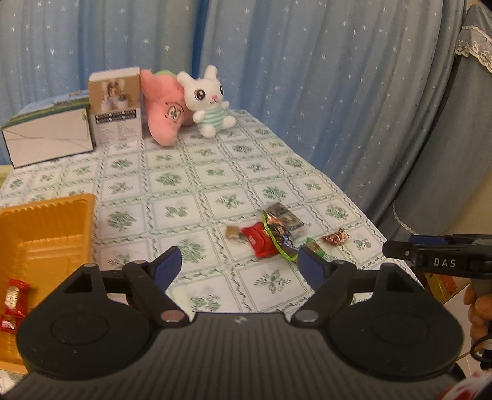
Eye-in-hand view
If the camera faces along -z, as in OpenGL, which would have the smaller z coordinate, the red packet near (263, 247) or the white rabbit plush near (204, 93)? the white rabbit plush
If a claw at its widest opening fit the pink plush near (166, 109) with no room to spare, could it pick up the red packet near (263, 247)? yes
If you listed the objects in the order a Hebrew reader scans a line, which comes last, the pink plush near (166, 109) or the red packet near (263, 247)? the pink plush
To find the pink plush near (166, 109) in a copy of this photo flipped top-to-bottom, should you look on the right or left? left
Discarding the one that sits lower in the picture, which of the red packet near (263, 247) or the pink plush near (166, 109) is kept? the pink plush
Flicking between left and right images of a stereo camera here, which would appear to jump more: the red packet near (263, 247) or the pink plush near (166, 109)? the red packet
